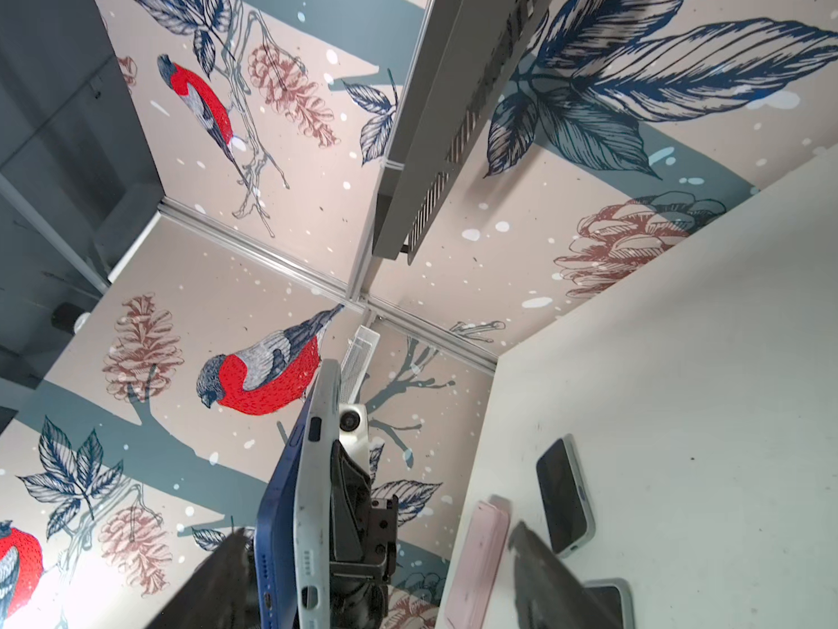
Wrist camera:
(1) To center the gripper's aim on the blue phone case at (275, 564), which vertical direction in the camera picture?
Solution: Down
(2) How far does the hand need to go straight ahead to be even with the blue phone case at (275, 564)?
Solution: 2.4 cm
(3) Is the blue phone case at (275, 564) to your left, gripper-wise?
Solution: Yep
